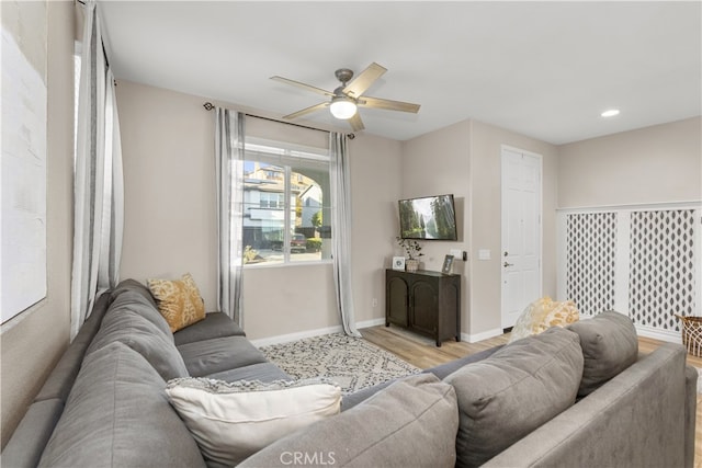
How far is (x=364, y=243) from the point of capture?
4438 mm

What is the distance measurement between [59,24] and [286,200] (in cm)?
251

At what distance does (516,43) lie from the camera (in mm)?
2299

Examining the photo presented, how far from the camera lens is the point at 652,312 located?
4.05 meters

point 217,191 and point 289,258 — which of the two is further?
point 289,258

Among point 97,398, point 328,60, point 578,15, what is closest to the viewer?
point 97,398

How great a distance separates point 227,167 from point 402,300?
2.66 m

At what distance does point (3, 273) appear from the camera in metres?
0.75

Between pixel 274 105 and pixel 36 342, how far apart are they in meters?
2.95

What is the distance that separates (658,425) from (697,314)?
363 centimetres

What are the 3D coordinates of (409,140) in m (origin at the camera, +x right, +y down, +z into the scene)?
(0.86, -1.36, 4.70)

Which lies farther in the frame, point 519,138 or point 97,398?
point 519,138

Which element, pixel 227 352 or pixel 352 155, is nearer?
pixel 227 352

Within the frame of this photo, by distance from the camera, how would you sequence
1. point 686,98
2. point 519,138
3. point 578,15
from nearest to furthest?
point 578,15
point 686,98
point 519,138

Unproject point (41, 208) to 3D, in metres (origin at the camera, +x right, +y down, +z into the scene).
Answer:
(-1.00, -0.08, 1.03)

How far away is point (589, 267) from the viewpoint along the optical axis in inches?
182

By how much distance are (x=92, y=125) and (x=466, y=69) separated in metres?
2.68

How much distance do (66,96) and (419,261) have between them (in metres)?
3.94

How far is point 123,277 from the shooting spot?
115 inches

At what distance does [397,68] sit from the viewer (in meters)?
2.66

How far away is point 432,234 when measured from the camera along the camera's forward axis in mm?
4168

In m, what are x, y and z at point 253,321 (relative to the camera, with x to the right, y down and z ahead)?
(-1.09, 0.98, 3.59)

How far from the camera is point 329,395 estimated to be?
33.2 inches
